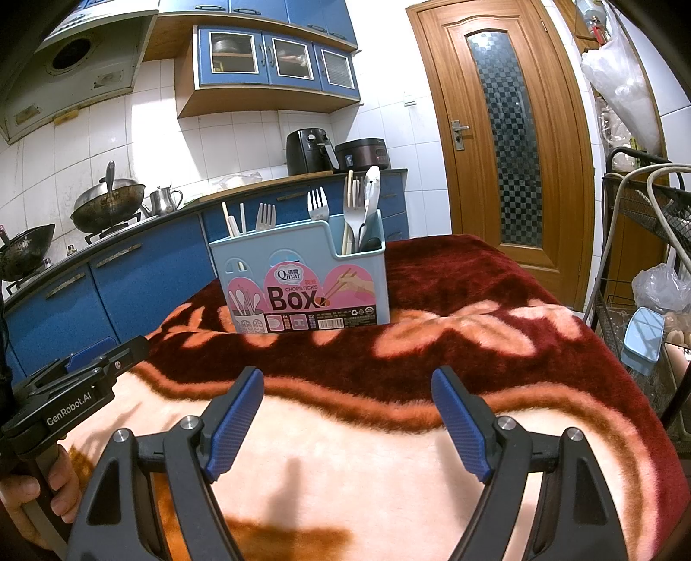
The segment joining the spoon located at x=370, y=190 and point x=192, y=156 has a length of one hundred twenty-two centimetres.
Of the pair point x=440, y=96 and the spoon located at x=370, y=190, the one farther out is point x=440, y=96.
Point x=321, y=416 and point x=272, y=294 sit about fifteen centimetres from each other.
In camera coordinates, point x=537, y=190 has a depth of one hundred four centimetres.
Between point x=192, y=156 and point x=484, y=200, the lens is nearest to point x=192, y=156.
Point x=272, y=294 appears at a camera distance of twenty-seven centimetres.
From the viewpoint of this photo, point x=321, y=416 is seventeen centimetres away.
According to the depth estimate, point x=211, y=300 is forty-two centimetres from the camera.
